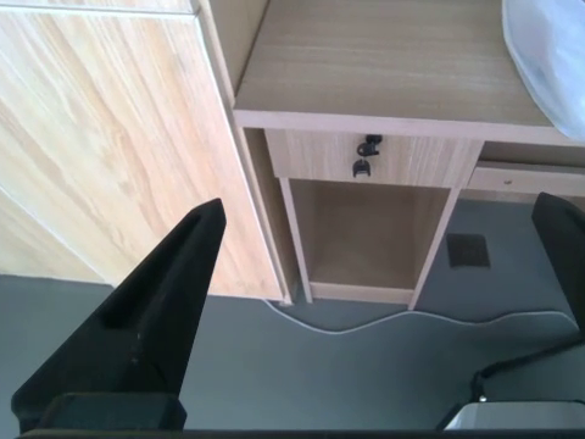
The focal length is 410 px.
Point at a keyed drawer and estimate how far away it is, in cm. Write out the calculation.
Location: (428, 162)
Endpoints: (271, 153), (474, 164)
Size in the image = √((474 − 271)² + (164 − 153)²) = 203 px
True size ≈ 28.5 cm
Distance = focal length × true size / size in the image = 410 × 28.5 / 203 = 57.6 cm
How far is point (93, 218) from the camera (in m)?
0.777
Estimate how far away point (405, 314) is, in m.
1.113
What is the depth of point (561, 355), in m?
1.051
